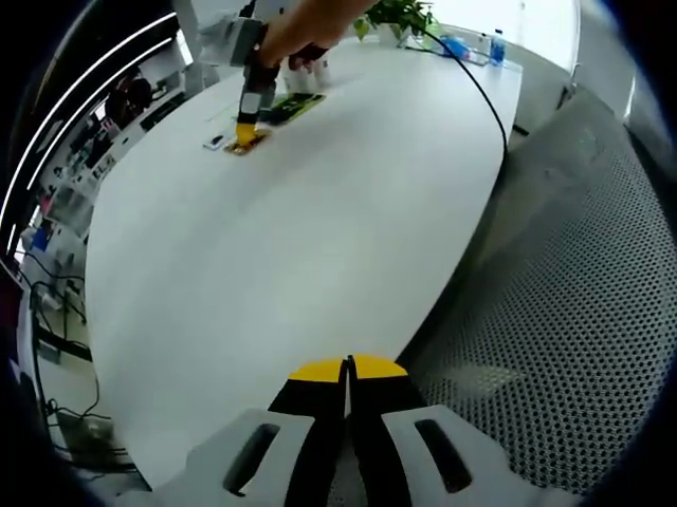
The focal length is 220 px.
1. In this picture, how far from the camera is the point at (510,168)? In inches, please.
7.9 inches
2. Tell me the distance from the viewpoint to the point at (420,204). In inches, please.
7.2 inches
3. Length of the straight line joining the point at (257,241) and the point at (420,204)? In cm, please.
14.5 centimeters
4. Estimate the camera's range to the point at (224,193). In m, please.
0.227 meters
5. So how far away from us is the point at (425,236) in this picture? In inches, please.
6.6 inches
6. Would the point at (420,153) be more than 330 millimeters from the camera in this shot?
No
